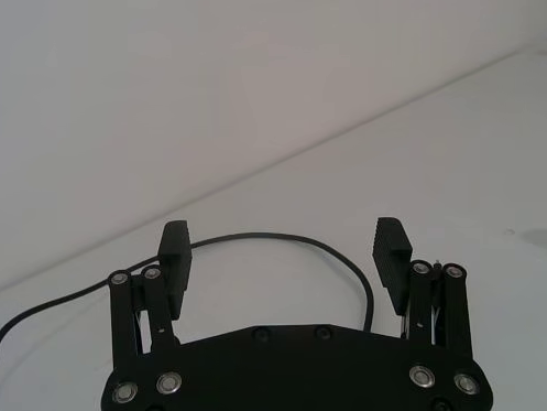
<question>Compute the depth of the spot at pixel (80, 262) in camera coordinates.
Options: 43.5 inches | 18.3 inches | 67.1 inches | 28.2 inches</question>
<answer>18.3 inches</answer>
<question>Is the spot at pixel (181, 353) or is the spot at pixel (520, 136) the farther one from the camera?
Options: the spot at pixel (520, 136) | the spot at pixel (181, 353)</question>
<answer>the spot at pixel (520, 136)</answer>
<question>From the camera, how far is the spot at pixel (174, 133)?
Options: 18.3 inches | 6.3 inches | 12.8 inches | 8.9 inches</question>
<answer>18.3 inches</answer>
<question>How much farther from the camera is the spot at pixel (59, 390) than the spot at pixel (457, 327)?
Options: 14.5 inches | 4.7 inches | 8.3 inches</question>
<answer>8.3 inches</answer>
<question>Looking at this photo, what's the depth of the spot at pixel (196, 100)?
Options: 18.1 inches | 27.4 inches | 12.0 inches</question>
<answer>18.1 inches</answer>
